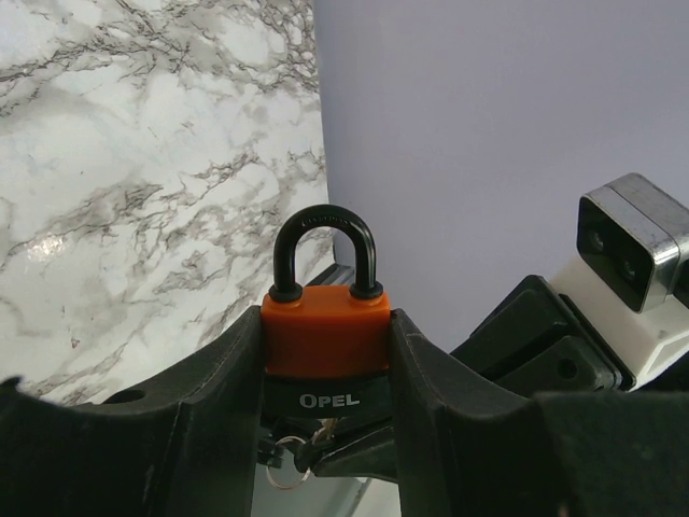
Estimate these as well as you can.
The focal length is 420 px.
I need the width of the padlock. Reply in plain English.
Approximately 41 mm.
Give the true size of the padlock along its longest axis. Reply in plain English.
Around 72 mm, longest side.
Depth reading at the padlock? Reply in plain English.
About 133 mm.
